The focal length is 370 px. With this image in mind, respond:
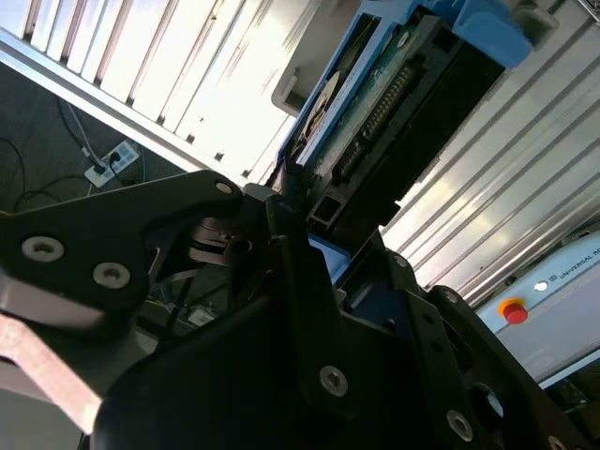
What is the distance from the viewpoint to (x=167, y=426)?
5.6cm

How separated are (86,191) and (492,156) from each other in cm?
146.3

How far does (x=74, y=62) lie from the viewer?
16.33 inches

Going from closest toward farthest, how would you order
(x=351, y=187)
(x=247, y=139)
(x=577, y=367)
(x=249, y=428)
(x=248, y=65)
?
(x=249, y=428), (x=351, y=187), (x=248, y=65), (x=247, y=139), (x=577, y=367)

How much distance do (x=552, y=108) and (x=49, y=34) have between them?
567mm

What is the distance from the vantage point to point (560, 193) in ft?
1.552

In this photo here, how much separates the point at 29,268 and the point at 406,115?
0.102m

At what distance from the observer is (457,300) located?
127 mm

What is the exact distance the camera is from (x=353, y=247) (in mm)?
136

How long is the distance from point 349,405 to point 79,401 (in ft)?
0.153

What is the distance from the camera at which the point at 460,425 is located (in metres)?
0.073

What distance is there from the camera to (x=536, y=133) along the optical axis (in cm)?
43.4

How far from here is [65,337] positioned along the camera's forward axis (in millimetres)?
67

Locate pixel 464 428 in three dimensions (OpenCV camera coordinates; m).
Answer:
(0.033, 0.041, 0.072)

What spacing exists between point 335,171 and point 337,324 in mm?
60

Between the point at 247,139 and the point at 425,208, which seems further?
the point at 425,208

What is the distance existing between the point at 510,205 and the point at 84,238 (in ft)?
1.713

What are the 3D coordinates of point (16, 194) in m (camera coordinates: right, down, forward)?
(-1.124, -0.110, 1.461)

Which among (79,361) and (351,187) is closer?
(79,361)

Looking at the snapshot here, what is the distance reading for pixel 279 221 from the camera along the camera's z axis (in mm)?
112

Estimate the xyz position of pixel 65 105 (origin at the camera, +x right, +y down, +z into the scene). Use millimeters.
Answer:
(-810, -405, 1275)

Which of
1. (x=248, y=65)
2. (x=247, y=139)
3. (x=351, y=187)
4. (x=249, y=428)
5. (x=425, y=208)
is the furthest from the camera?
(x=425, y=208)
